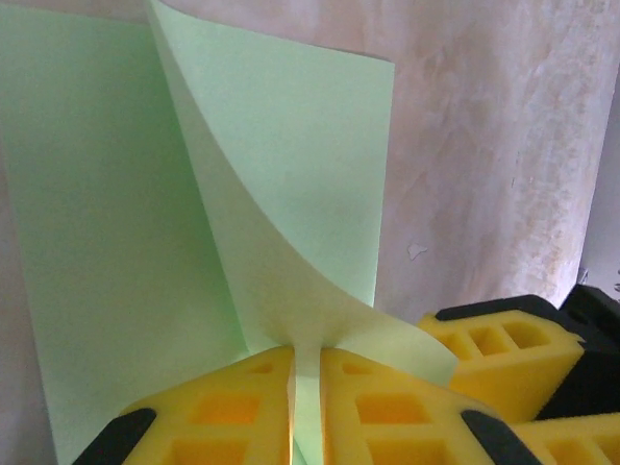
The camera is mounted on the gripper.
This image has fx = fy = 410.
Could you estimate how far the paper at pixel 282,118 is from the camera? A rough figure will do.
about 95mm
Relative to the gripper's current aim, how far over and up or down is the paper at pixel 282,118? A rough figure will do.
left 6mm, up 51mm
